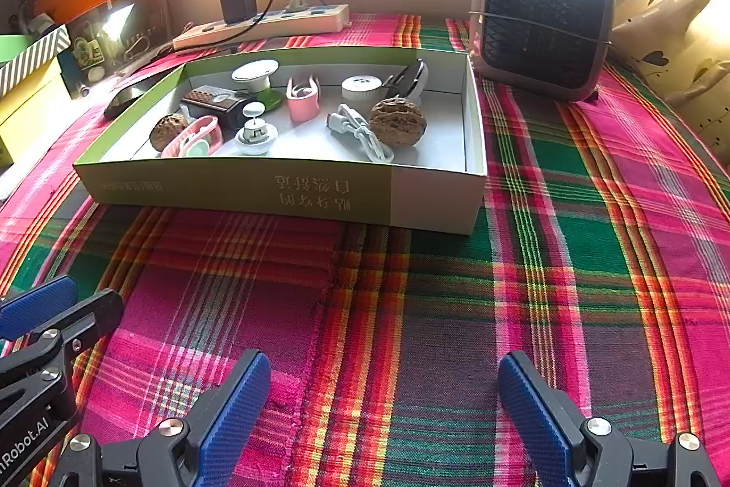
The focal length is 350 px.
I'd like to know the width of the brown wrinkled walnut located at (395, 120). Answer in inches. 1.2
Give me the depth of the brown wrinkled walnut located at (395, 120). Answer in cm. 17.6
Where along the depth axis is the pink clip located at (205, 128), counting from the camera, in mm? 187
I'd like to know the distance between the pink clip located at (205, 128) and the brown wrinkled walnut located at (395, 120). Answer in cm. 11.7
